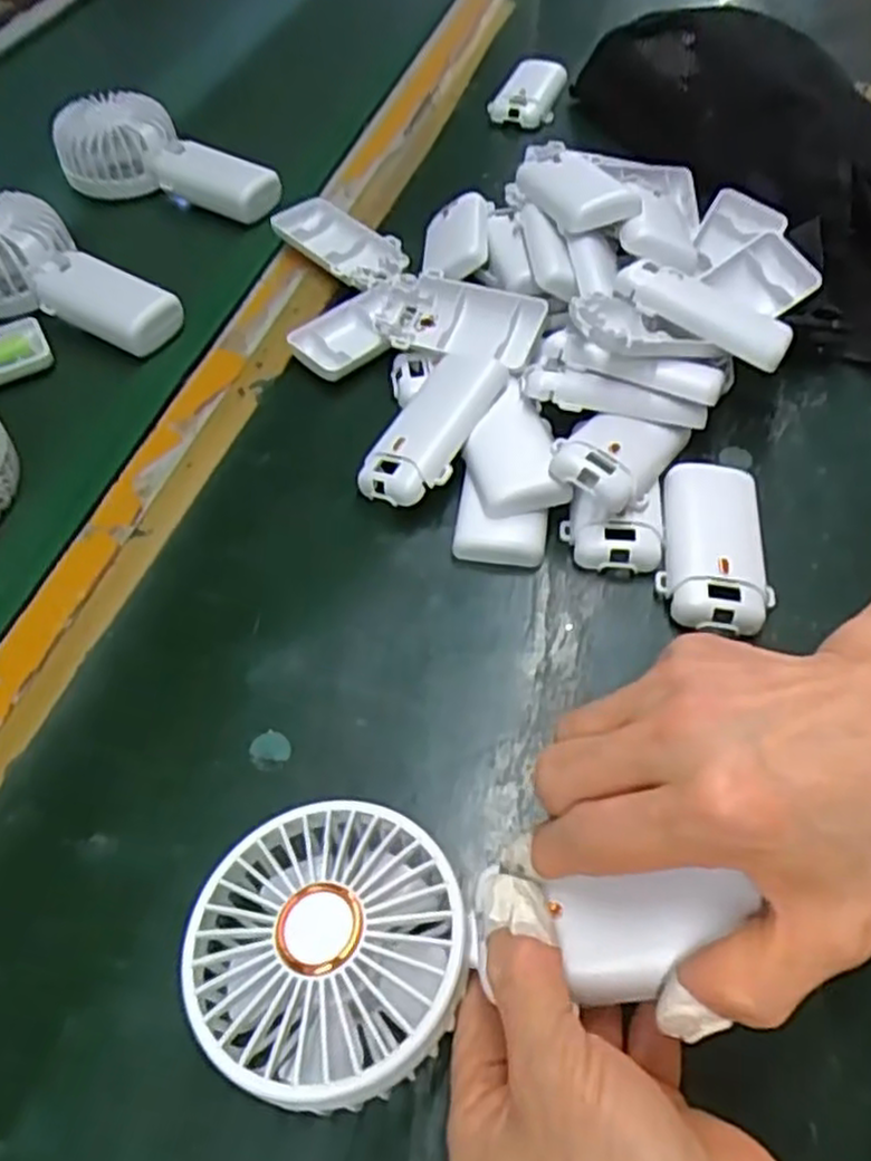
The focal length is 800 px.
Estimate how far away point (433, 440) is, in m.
0.393
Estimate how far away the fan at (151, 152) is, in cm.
60.0
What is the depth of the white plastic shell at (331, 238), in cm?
52.0
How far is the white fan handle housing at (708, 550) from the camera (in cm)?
37.5
